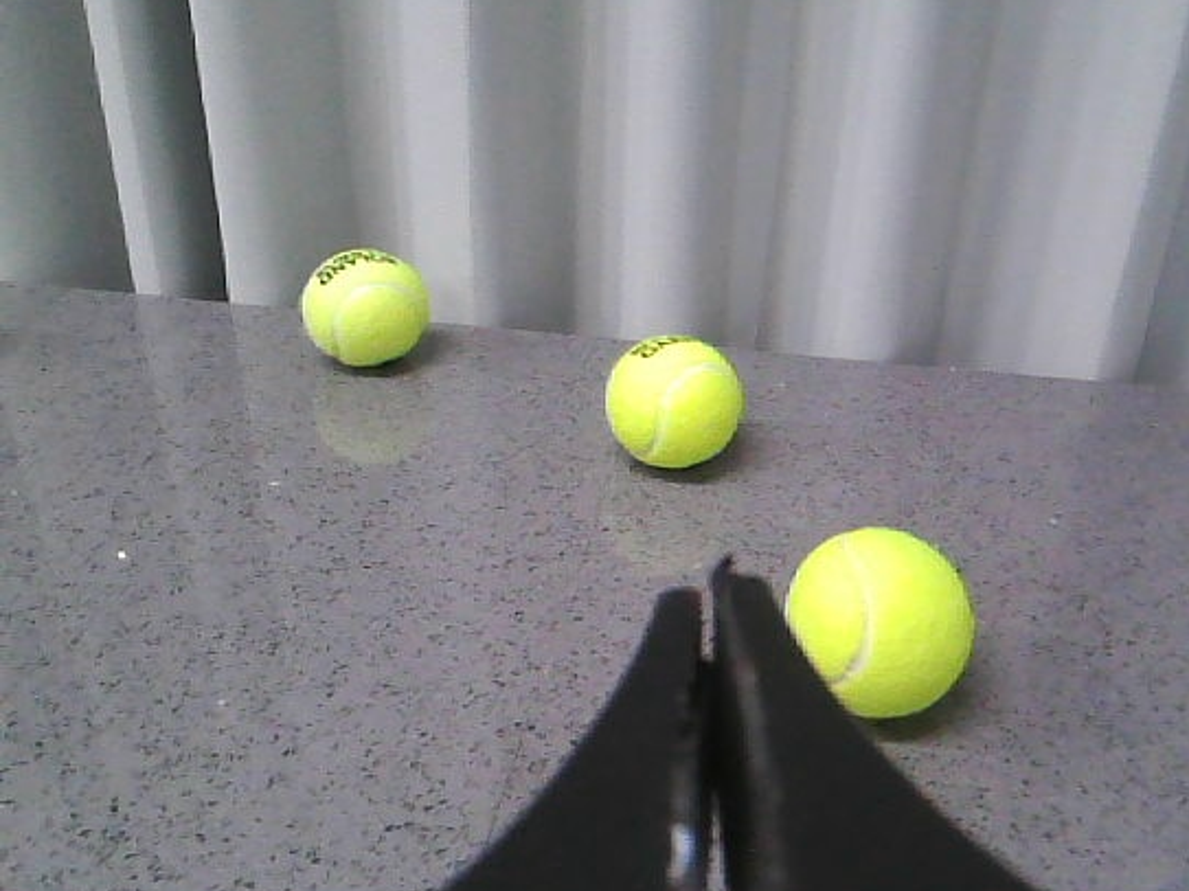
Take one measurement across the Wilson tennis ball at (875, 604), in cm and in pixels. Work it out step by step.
Real size ≈ 6.4 cm
Opposite edges: (830, 540), (939, 694)
Apparent size = √((939 − 830)² + (694 − 540)²) = 189 px
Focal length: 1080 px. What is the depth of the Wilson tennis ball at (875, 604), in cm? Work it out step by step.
Distance = focal length × real size / apparent size = 1080 × 6.4 / 189 = 36.6 cm
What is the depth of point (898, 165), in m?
0.642
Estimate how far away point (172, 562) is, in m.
0.457
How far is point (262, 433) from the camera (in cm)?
55.8
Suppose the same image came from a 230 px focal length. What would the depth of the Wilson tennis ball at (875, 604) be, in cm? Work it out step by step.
Distance = focal length × real size / apparent size = 230 × 6.4 / 189 = 7.8 cm
